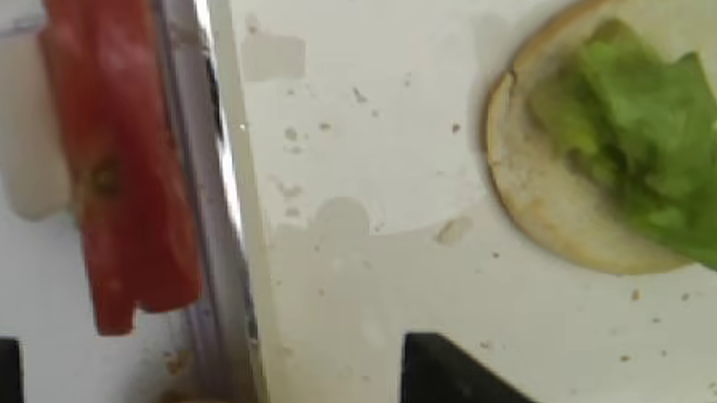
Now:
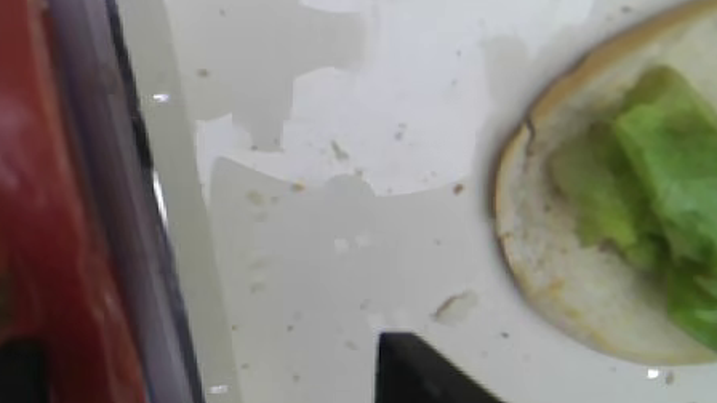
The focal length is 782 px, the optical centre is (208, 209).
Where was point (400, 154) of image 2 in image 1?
[409, 98]
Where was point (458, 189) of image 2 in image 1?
[455, 128]
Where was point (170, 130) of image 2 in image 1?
[225, 77]
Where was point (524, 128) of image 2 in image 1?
[507, 75]
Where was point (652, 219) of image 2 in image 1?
[609, 131]
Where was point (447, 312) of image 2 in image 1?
[447, 234]
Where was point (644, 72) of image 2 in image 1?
[599, 25]
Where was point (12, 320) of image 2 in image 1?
[123, 192]
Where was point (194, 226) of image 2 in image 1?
[242, 158]
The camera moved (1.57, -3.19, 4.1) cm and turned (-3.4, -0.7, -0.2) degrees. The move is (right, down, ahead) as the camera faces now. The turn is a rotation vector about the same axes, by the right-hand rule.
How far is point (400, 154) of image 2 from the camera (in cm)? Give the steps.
Match in image 1: (409, 98)
Lens distortion: small
Without the rotation = (409, 98) rotated by (3.4, 0.7, 0.2) degrees = (422, 50)
Disparity in y = 50 - 154 = -104 px
Pixels from centre = 50 - 209 = -159 px
Depth = (focal length * move down - pixels from centre * move ahead) / disparity = (782 * (-3.19) - (-159) * 4.1) / (-104) = (-2494.58 - (-651.9)) / (-104) = -1842.68 / (-104) = 17.7 cm
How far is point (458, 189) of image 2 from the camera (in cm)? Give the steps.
Match in image 1: (455, 128)
Lens distortion: small
Without the rotation = (455, 128) rotated by (3.4, 0.7, 0.2) degrees = (468, 81)
Disparity in y = 81 - 189 = -108 px
Pixels from centre = 81 - 209 = -128 px
Depth = (focal length * move down - pixels from centre * move ahead) / disparity = (782 * (-3.19) - (-128) * 4.1) / (-108) = (-2494.58 - (-524.8)) / (-108) = -1969.78 / (-108) = 18.2 cm
